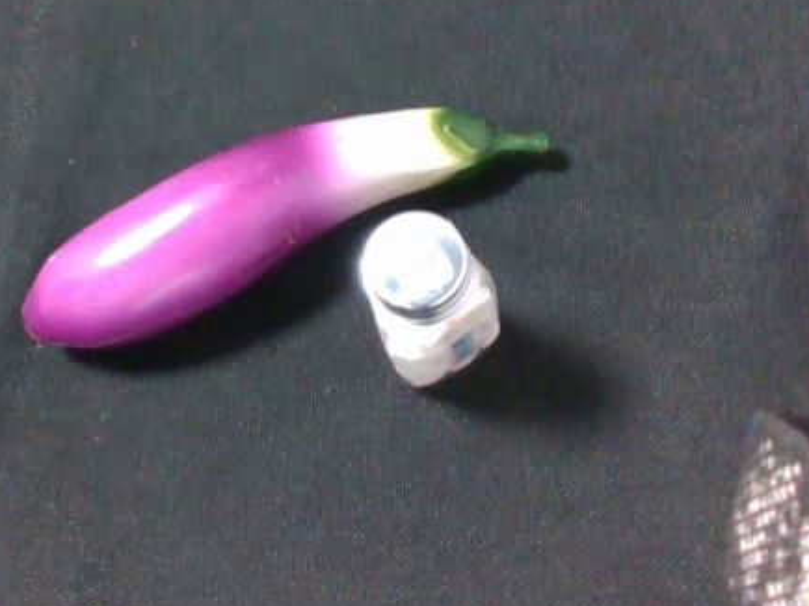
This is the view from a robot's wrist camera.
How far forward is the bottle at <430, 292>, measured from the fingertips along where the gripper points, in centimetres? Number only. 19.3
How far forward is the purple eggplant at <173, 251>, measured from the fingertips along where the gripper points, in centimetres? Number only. 26.1
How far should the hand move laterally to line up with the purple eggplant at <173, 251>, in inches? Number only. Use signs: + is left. +1.1
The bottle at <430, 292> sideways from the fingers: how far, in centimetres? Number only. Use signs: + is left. -5.1
